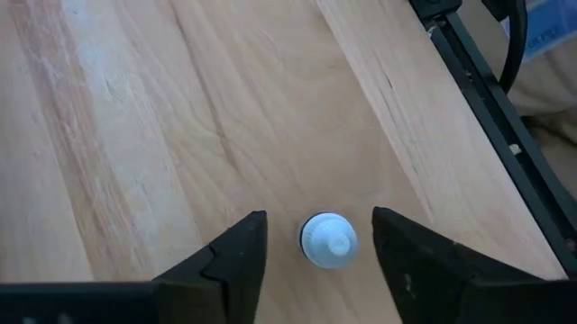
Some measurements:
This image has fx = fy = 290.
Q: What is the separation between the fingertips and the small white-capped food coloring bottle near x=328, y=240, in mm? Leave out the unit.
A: 26
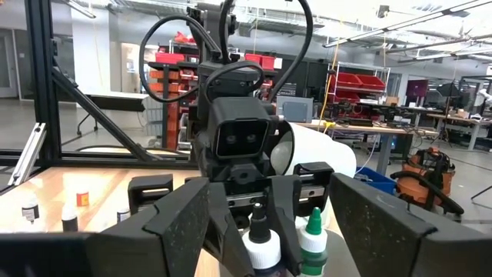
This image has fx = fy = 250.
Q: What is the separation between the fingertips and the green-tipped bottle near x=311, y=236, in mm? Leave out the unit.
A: 150
